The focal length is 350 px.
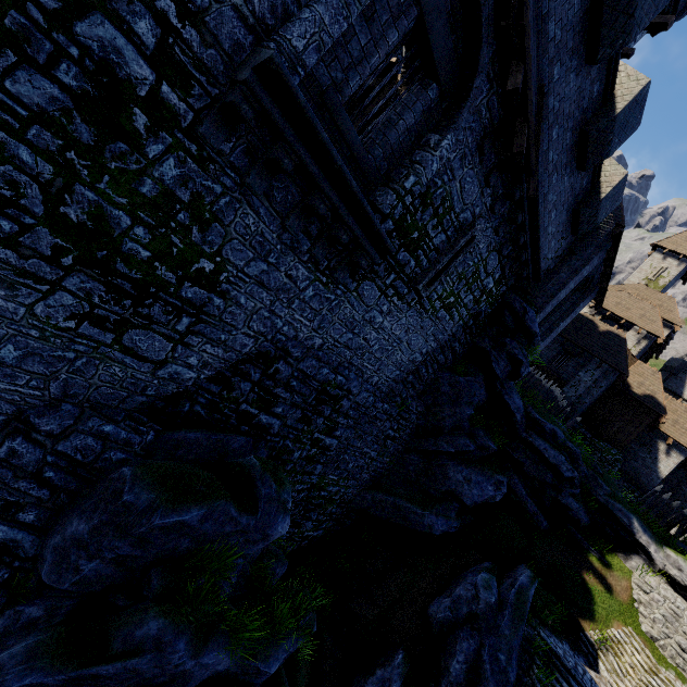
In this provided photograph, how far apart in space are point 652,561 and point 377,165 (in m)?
23.2

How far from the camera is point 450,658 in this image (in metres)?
11.5

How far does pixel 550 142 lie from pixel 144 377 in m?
10.8

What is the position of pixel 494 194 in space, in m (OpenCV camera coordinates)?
(4.01, -3.98, 9.25)

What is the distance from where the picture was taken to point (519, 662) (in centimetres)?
1197

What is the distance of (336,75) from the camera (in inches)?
224

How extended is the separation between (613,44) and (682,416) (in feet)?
97.0

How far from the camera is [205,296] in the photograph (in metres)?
6.27

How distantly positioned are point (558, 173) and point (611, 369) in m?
19.3

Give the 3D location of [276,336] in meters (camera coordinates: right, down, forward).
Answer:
(-1.51, -0.16, 7.86)

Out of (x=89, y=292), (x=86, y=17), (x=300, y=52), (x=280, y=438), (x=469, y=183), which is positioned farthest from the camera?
(x=280, y=438)

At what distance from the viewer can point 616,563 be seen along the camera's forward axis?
17.8 meters

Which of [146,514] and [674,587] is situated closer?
[146,514]

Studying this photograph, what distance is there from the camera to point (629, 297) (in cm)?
3085

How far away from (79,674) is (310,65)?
30.5 ft

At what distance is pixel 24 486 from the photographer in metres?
5.78

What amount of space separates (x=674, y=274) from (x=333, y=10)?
43.8 metres

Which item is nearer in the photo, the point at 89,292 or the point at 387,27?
the point at 89,292

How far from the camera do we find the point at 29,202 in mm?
4219

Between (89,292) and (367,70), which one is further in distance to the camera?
(367,70)

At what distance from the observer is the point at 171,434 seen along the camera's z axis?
23.2 feet

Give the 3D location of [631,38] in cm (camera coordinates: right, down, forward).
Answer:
(599, -635, 723)

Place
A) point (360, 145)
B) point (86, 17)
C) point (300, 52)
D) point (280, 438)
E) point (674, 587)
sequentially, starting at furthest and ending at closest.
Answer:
point (674, 587) → point (280, 438) → point (360, 145) → point (300, 52) → point (86, 17)
